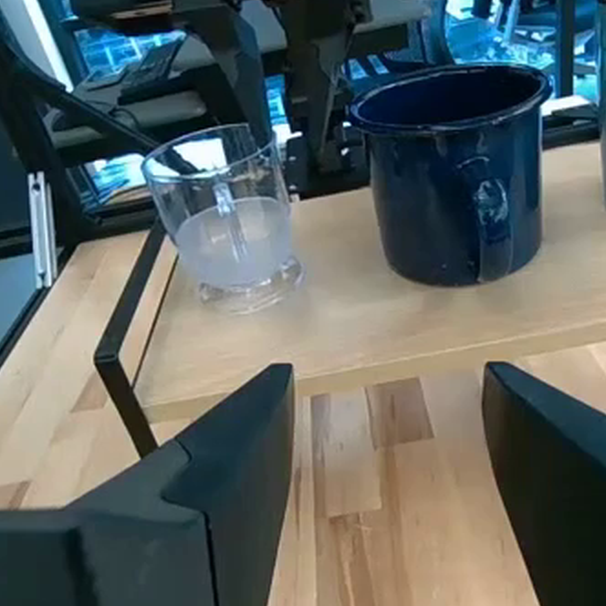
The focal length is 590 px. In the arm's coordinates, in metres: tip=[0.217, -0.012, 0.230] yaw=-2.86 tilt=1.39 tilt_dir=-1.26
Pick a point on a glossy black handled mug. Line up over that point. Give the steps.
Glossy black handled mug: at (471, 177)
Going straight down, the gripper lands: below the picture
Offset right in the picture ≈ 0.044 m
Offset up in the picture ≈ 0.170 m
Picture right, in the arm's axes = (cos(yaw), sin(yaw)) = (cos(-2.86), sin(-2.86)) = (-0.961, -0.278)
Picture up, in the arm's axes = (-sin(yaw), cos(yaw)) = (0.278, -0.961)
Move = offset right · picture right + offset up · picture up = 0.044 · (-0.961, -0.278) + 0.170 · (0.278, -0.961) = (0.005, -0.176) m
New position = tip + move = (0.217, -0.012) + (0.005, -0.176) = (0.222, -0.188) m
Length of the move = √(0.005² + (-0.176)²) = 0.176 m
Lined up before moving (within 0.02 m)? 0.176 ≥ 0.02, so no
